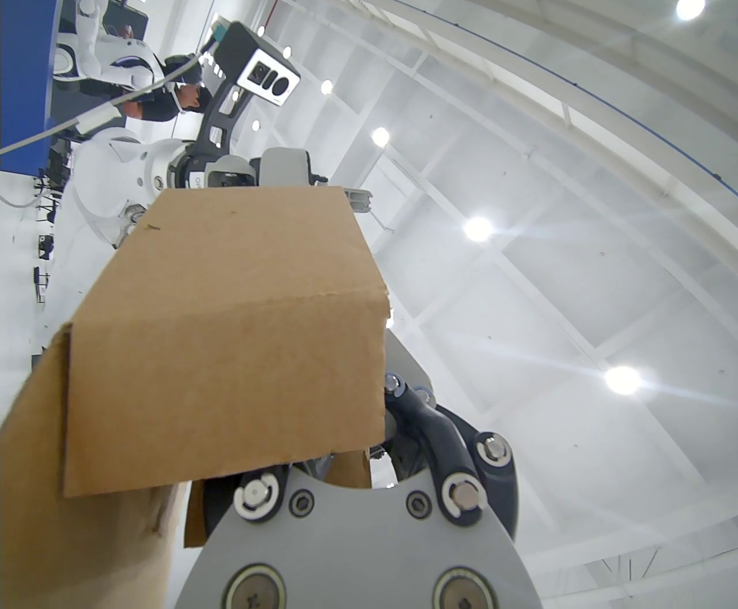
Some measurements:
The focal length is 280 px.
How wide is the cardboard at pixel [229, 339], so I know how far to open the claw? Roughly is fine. Roughly 72 millimeters.
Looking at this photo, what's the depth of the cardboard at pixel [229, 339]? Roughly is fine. Looks like 65 millimeters.
